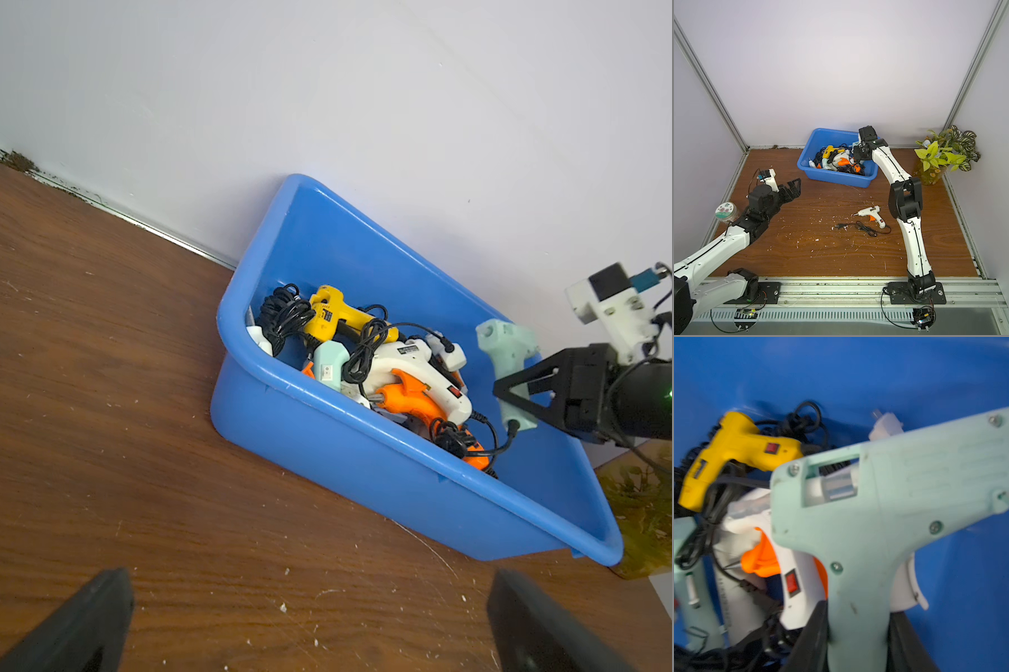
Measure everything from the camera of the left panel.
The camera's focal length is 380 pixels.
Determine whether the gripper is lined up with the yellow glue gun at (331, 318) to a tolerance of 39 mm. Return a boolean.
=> false
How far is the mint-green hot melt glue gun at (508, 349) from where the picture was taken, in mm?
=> 409 mm
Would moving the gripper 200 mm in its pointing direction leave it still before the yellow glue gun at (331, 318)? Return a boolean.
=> true
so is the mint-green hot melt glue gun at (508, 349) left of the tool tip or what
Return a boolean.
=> false
